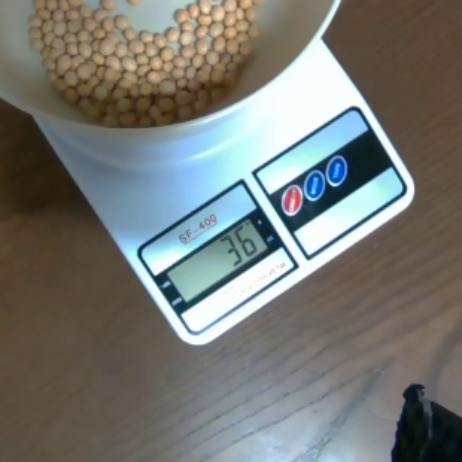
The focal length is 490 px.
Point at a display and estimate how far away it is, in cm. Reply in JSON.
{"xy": [236, 248], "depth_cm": 25.3}
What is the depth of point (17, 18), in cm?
22.9
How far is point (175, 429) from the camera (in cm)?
26.4
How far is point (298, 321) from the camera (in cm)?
26.9
